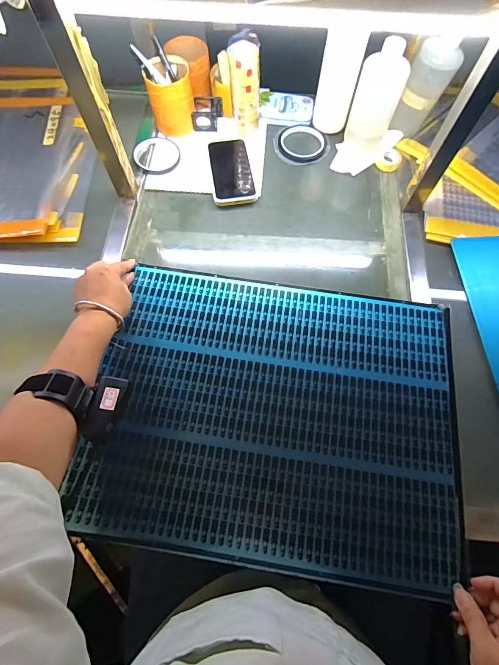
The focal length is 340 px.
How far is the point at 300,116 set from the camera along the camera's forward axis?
0.667 meters

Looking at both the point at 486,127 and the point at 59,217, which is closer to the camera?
the point at 59,217

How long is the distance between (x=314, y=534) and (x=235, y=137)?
682mm

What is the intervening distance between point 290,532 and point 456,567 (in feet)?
0.650

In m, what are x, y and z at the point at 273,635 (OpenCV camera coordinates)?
(0.017, 0.217, 0.241)

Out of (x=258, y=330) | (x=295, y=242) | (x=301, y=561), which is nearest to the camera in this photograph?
(x=301, y=561)

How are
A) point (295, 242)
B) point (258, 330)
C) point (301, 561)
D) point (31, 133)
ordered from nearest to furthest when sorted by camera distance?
1. point (301, 561)
2. point (258, 330)
3. point (295, 242)
4. point (31, 133)

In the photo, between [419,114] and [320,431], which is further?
[419,114]

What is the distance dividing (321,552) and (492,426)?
0.293 metres

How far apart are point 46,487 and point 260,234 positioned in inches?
18.13

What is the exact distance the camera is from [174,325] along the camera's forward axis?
0.517 m

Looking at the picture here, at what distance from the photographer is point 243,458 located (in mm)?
446

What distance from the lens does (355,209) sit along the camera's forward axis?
60.6cm

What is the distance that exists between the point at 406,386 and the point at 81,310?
460 millimetres

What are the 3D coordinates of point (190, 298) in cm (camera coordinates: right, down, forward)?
(-9.3, -5.3, 53.4)

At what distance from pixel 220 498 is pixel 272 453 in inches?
3.39

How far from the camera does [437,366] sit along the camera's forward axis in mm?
494

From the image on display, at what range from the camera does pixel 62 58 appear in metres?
0.400

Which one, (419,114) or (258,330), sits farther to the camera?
(419,114)

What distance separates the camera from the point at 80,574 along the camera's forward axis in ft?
2.903

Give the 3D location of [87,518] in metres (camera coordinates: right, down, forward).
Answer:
(-0.191, 0.219, 0.398)

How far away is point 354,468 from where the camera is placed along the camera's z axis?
441 mm

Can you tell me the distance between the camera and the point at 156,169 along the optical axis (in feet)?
2.084
